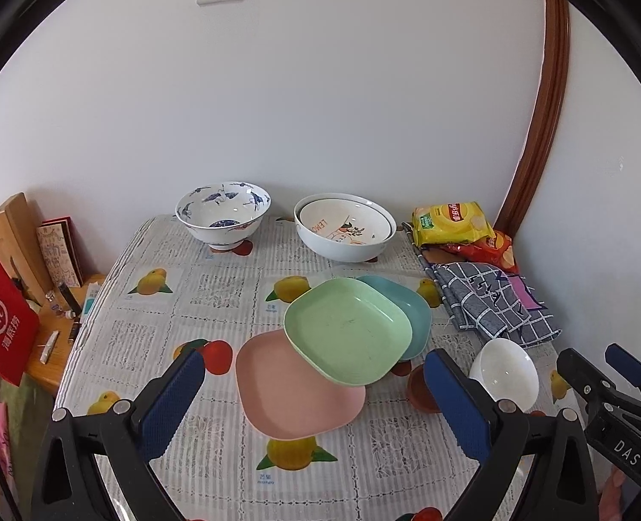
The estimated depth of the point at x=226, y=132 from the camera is 18.5 inches.
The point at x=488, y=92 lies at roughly 17.3 inches from the camera.
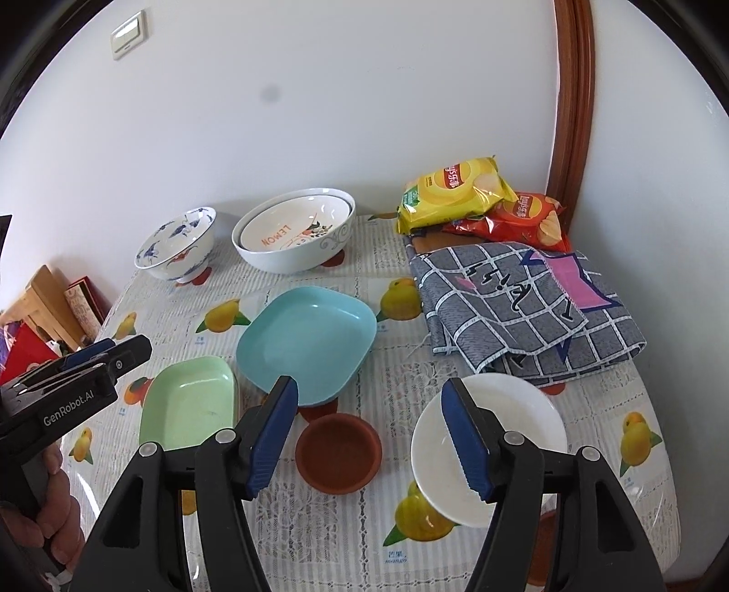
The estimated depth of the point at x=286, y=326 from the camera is 12.9 inches.
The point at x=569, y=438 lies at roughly 8.1 inches from the camera.
